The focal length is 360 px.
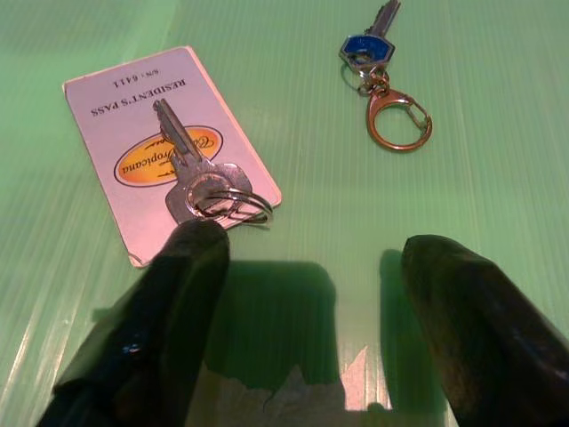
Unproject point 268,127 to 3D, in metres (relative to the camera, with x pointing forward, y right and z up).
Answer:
(0.140, -0.008, 0.034)

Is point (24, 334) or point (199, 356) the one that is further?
point (24, 334)

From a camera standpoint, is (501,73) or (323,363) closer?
(323,363)

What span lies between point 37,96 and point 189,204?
86 millimetres

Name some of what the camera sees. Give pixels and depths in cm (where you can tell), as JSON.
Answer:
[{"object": "split ring", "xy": [259, 203]}, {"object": "white resident pass card", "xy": [133, 133], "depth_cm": 12.8}, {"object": "brass clasp ring", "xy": [379, 75]}]

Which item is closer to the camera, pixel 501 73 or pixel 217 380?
pixel 217 380

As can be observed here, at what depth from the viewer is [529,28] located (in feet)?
0.566

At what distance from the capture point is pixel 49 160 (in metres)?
0.129

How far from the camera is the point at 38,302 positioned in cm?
11.0

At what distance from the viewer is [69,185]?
12.6cm

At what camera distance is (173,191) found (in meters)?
0.118

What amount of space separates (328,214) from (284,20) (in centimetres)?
10.0

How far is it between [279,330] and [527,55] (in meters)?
0.167

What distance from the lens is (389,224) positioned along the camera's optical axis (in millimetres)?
126

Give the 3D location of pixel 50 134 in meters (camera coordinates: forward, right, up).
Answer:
(0.134, -0.090, 0.030)

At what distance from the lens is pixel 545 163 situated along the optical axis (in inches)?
5.54

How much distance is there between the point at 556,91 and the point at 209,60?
0.152 meters

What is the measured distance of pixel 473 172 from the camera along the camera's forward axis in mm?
137
